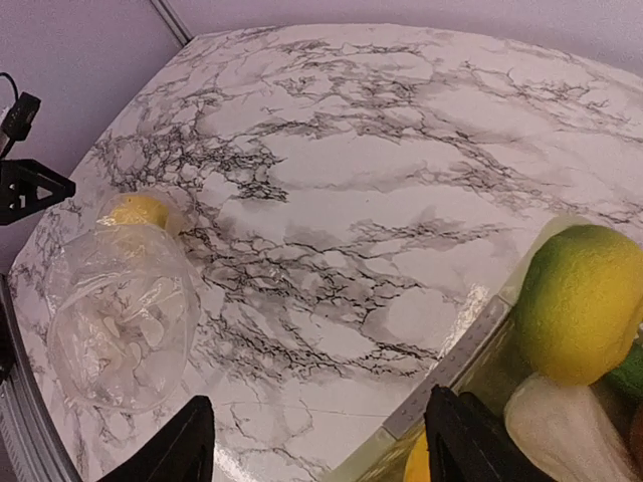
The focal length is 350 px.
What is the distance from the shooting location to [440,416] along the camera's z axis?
83 mm

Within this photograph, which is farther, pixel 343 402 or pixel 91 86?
pixel 91 86

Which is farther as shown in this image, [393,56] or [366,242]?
[393,56]

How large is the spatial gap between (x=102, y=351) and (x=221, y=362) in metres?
0.15

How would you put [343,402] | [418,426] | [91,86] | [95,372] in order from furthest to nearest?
1. [91,86]
2. [95,372]
3. [343,402]
4. [418,426]

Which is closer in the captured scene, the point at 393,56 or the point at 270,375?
the point at 270,375

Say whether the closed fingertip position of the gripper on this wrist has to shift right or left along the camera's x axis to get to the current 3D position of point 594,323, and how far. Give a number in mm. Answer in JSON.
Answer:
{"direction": "right", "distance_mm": 103}

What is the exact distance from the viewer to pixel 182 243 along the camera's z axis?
35.7 cm

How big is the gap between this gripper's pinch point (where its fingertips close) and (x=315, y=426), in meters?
0.15

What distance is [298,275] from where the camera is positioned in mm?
285

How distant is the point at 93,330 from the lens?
1.018ft

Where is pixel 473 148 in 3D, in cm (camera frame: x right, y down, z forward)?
(14.5, -8.1, 28.3)

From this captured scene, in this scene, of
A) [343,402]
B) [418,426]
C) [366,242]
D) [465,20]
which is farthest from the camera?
[465,20]

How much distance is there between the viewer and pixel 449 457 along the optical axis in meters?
0.08

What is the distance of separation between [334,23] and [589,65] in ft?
1.30

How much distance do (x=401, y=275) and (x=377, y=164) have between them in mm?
113

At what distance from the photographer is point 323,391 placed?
23.2 centimetres

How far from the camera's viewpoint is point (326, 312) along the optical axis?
261 mm

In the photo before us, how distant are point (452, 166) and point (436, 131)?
0.153 ft

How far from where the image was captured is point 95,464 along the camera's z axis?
25.8 cm

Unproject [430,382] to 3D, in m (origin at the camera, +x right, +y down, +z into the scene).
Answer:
(0.051, 0.063, 0.138)

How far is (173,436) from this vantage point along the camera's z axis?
67mm

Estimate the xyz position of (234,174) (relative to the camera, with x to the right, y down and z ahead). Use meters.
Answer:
(-0.088, -0.072, 0.378)

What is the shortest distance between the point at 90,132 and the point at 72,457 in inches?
26.71

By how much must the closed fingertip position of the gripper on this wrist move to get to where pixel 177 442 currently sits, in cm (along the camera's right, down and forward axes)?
(-3.2, -0.5, -2.8)

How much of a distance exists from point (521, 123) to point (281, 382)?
0.31m

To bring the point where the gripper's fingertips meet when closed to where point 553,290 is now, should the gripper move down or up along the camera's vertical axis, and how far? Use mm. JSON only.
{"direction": "up", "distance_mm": 31}
